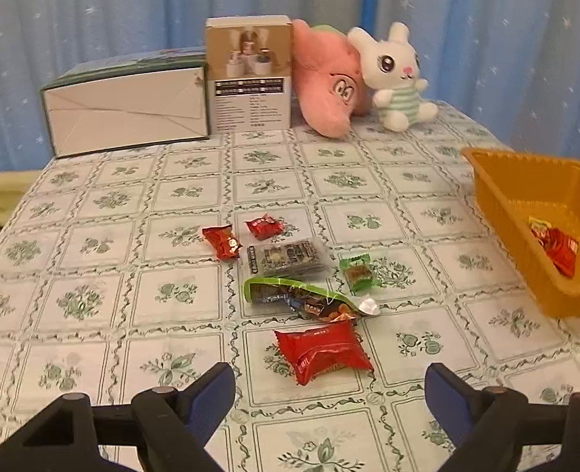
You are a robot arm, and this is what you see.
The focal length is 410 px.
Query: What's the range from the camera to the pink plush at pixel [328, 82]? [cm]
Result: 64.3 cm
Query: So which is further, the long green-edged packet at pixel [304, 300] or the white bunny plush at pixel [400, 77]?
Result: the white bunny plush
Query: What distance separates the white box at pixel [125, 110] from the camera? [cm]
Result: 59.0 cm
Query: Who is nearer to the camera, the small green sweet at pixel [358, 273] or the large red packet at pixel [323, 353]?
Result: the large red packet
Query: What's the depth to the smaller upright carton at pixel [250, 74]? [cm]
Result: 61.2 cm
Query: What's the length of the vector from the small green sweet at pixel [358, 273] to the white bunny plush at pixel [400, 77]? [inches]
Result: 16.0 in
